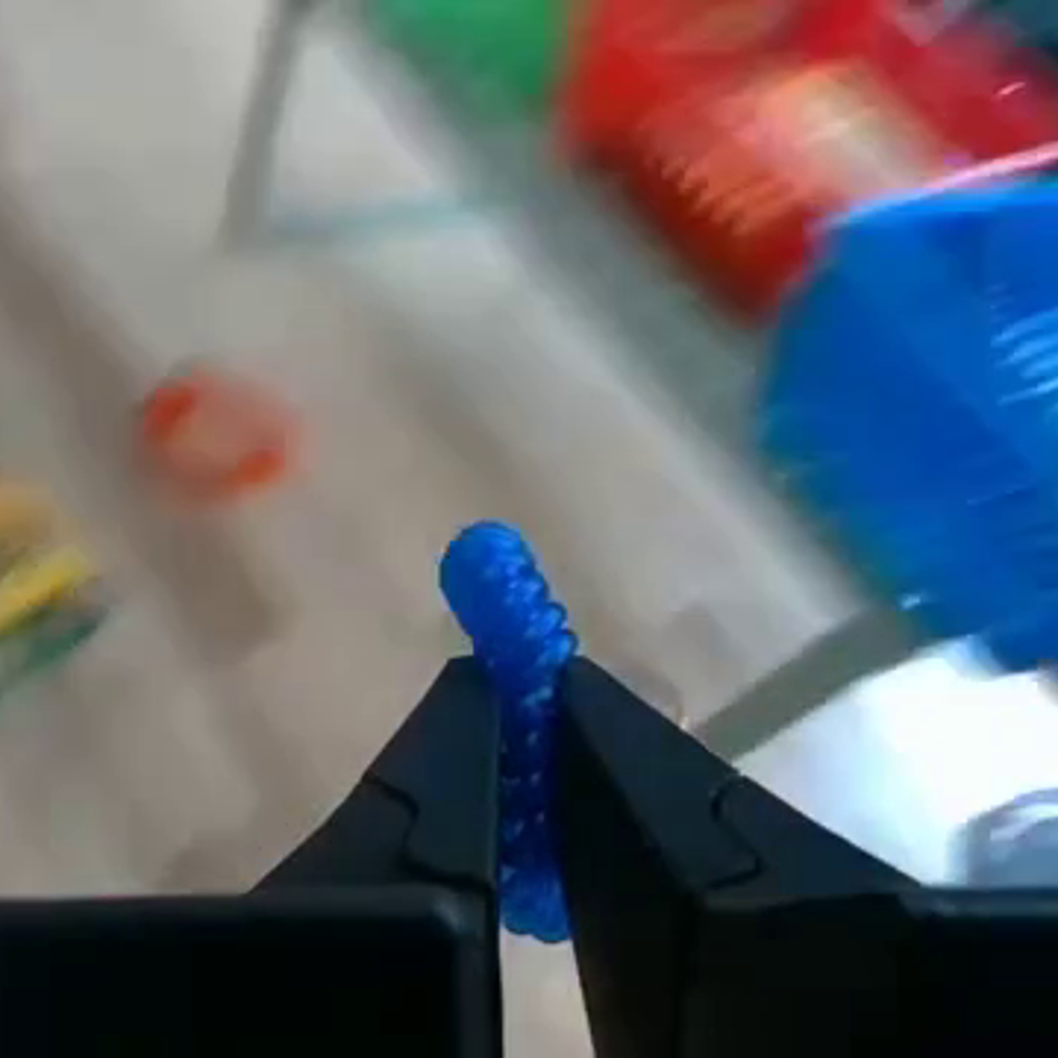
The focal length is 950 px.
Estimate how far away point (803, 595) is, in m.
0.426
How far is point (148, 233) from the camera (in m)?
0.418
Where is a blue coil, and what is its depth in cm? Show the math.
Location: (495, 589)
Edge pixels: (492, 524), (566, 938)
Span in pixels = sqrt((566 - 492)^2 + (938 - 524)^2) = 421 px
True span ≈ 4.5 cm
Depth = focal length * true span / span in pixels = 950 * 4.5 / 421 = 10.2 cm
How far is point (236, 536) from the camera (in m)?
0.344
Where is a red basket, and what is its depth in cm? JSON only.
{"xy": [762, 113], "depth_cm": 27.0}
